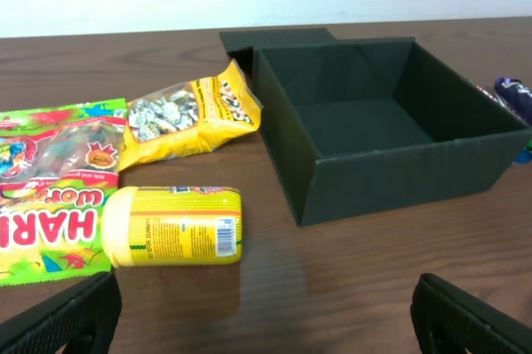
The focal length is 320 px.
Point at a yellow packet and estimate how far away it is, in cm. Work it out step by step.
Position in the image: (203, 112)
Edges: (125, 144), (251, 93)
Span in pixels = √((251 - 125)² + (144 - 93)²) = 136 px
Real span ≈ 13.7 cm
Depth = focal length × real span / span in pixels = 320 × 13.7 / 136 = 32.2 cm
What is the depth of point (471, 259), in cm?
26.6
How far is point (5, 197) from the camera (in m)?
0.251
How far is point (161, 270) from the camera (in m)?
0.242
